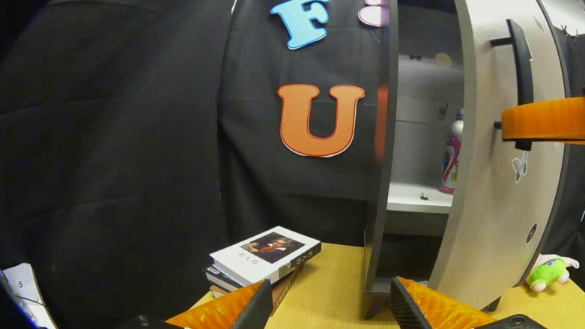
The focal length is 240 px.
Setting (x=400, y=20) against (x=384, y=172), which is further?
(x=400, y=20)

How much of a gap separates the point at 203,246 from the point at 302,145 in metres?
0.574

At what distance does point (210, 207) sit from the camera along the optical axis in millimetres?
866

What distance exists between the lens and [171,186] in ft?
2.388

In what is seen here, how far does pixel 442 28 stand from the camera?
48.5 cm

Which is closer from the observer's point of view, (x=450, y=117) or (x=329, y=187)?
(x=450, y=117)

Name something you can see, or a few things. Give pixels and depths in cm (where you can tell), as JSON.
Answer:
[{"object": "handle", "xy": [520, 67]}, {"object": "grey cabinet door", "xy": [498, 154]}, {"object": "white shelf", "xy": [416, 200], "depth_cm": 35.2}, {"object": "small green plush toy", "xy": [549, 271]}]

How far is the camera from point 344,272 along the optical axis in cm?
61.9

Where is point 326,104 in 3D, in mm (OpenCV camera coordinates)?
(115, -240, 810)

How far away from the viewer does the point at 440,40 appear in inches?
19.43

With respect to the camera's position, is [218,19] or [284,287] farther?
[218,19]

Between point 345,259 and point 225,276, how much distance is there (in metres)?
0.392

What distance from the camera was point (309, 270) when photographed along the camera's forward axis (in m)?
0.634

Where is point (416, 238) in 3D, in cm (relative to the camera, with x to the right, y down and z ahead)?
(33.8, 23.5, 57.0)

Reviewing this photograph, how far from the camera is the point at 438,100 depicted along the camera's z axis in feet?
1.708

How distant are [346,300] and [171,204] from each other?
631mm

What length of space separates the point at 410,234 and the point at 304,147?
0.482 meters

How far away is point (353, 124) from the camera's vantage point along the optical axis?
79.1 centimetres
